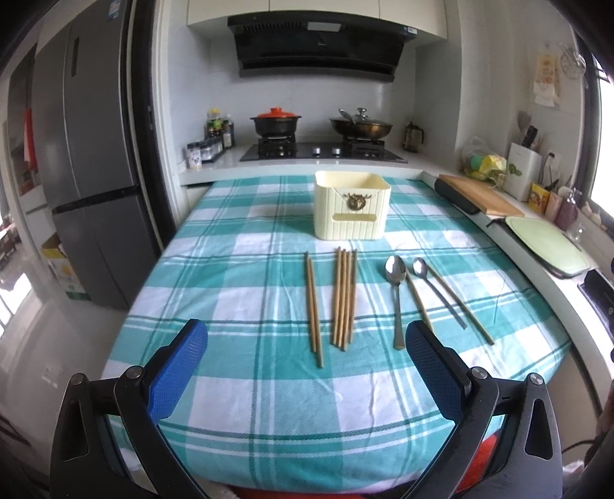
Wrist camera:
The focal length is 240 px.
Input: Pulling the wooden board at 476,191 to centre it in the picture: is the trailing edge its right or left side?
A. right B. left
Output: A
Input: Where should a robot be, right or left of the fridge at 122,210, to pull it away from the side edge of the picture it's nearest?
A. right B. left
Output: A
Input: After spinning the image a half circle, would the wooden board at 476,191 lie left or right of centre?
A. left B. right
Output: A
